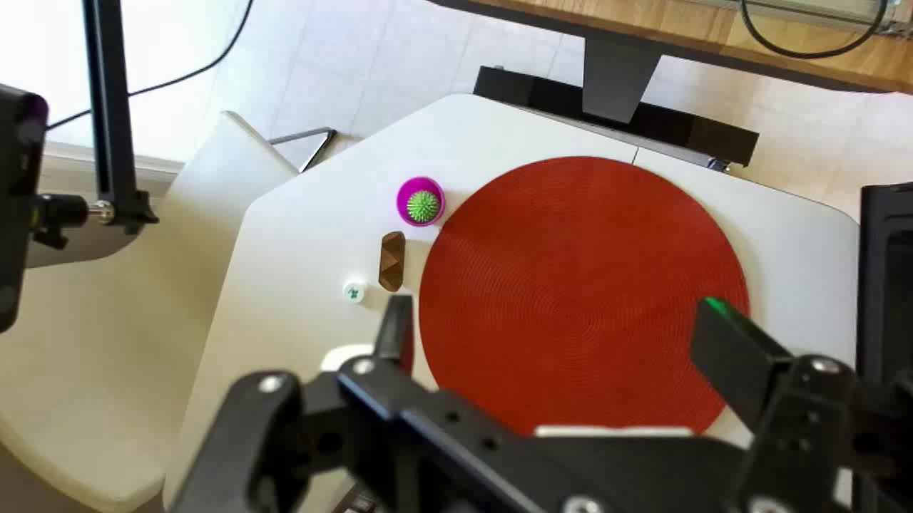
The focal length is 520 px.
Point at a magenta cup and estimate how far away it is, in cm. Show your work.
Position in the image: (411, 187)
Edges: (395, 201), (445, 201)
Apparent size = 445 − 395 = 50 px
Real size ≈ 5.9 cm
Distance from the camera = focal length × real size / apparent size = 520 × 5.9 / 50 = 61.4 cm
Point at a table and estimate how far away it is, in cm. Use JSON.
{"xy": [299, 257], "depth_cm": 68.9}
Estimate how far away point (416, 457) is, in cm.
9.1
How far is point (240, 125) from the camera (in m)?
0.97
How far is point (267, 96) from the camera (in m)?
1.53
